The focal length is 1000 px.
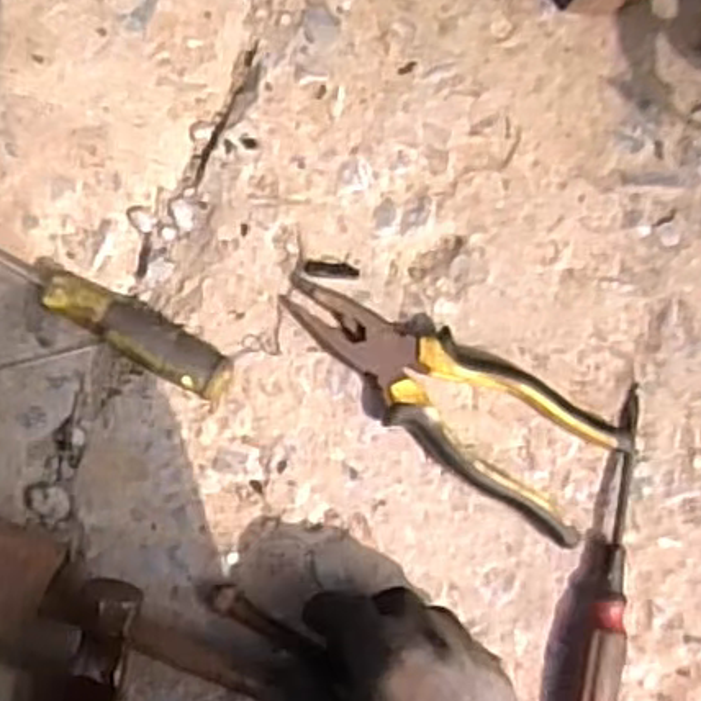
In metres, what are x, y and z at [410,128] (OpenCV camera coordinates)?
(0.034, -0.122, 0.568)

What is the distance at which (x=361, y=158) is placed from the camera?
0.56 m

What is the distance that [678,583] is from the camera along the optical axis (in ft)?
1.86

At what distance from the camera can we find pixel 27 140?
1.756 ft

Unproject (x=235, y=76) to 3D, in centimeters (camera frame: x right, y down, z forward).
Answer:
(-6.3, -14.9, 56.3)

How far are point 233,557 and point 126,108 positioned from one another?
245 millimetres

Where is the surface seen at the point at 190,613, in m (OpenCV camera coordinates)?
(-0.085, 0.141, 0.522)

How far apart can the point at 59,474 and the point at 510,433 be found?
0.25m

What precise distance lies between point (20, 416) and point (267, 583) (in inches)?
6.18

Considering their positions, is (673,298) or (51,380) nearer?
(51,380)

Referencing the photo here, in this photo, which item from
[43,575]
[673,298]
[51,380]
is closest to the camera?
[43,575]

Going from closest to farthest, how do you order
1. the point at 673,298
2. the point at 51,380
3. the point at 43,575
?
the point at 43,575 → the point at 51,380 → the point at 673,298

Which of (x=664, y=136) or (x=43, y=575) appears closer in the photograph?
(x=43, y=575)

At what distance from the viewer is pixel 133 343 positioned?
19.92 inches

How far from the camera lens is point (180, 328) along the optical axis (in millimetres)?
540

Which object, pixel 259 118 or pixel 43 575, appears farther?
pixel 259 118

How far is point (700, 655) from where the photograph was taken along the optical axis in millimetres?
569

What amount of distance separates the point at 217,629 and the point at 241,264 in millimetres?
197

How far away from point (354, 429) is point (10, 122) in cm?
24.2

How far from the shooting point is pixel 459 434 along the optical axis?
548 millimetres

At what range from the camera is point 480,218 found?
569 mm

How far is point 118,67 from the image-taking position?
21.45 inches

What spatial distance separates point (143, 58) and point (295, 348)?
0.568 feet
